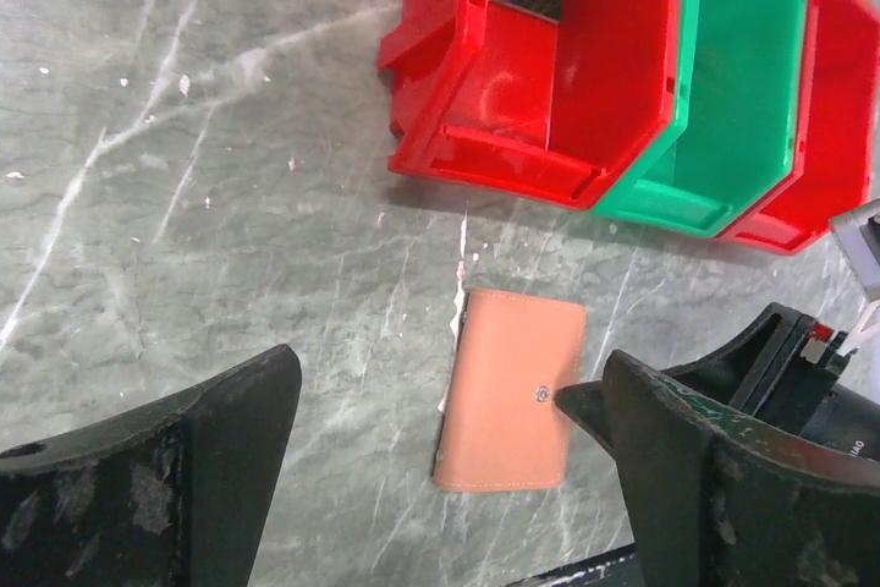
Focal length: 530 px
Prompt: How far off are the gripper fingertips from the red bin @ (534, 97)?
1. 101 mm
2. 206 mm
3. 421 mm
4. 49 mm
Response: 2. 206 mm

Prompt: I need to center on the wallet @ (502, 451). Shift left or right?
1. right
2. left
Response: 1. right

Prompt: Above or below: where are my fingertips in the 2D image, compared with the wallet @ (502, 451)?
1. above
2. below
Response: 1. above

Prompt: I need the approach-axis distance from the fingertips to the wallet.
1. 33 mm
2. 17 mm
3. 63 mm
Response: 1. 33 mm

